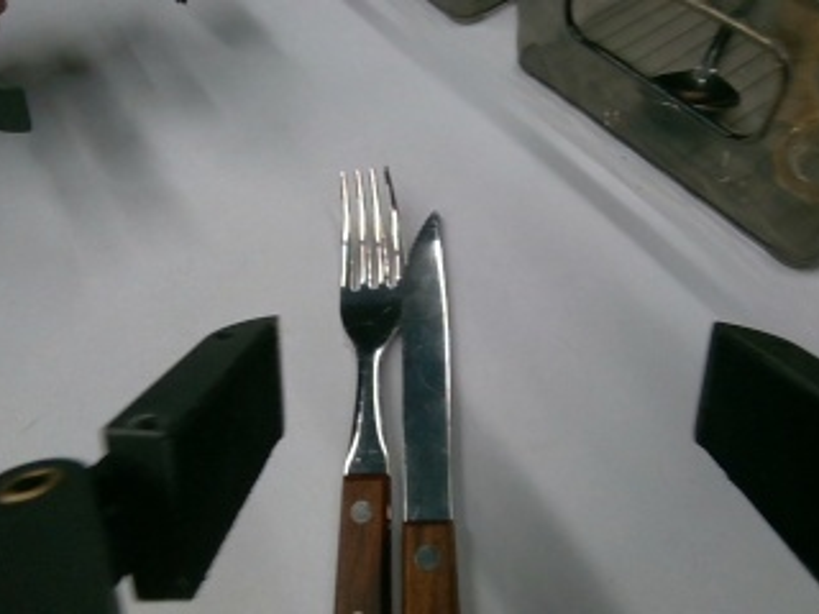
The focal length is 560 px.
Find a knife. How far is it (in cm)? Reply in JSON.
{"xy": [428, 556], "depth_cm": 13.8}
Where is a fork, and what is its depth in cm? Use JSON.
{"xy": [372, 264], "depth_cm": 19.7}
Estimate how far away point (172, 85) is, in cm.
26.8
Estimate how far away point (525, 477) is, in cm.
15.4
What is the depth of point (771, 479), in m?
0.082
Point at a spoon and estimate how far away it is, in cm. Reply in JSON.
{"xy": [707, 93], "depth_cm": 17.0}
